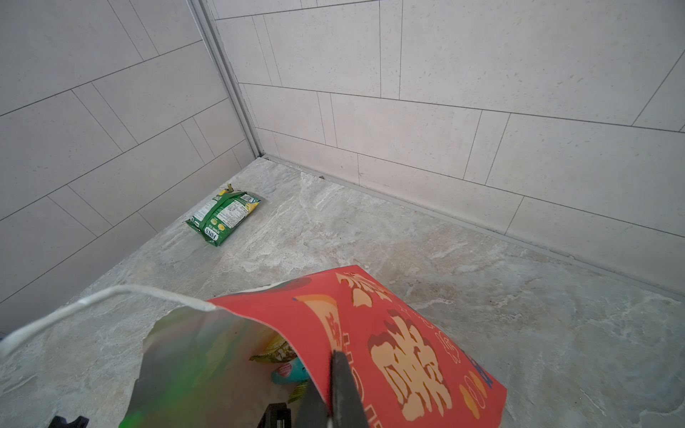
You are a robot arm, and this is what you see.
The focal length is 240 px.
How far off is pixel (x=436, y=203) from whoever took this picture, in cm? Approximately 52.4 cm.
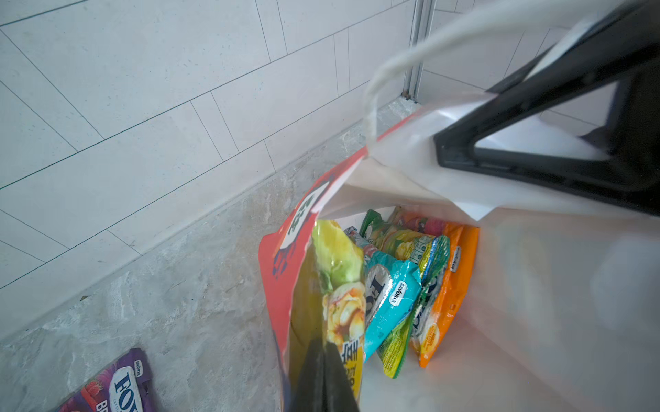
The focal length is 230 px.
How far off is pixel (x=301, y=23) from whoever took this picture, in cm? Approximately 42.8 cm.
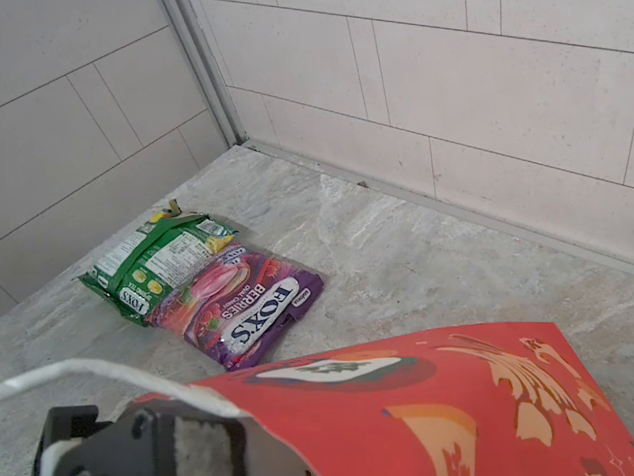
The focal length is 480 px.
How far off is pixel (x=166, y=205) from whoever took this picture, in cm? Approximately 79.0 cm.
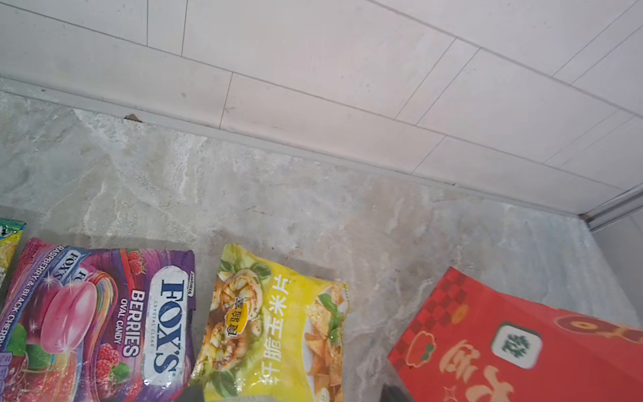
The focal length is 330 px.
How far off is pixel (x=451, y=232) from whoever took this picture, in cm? Approximately 54.1 cm.
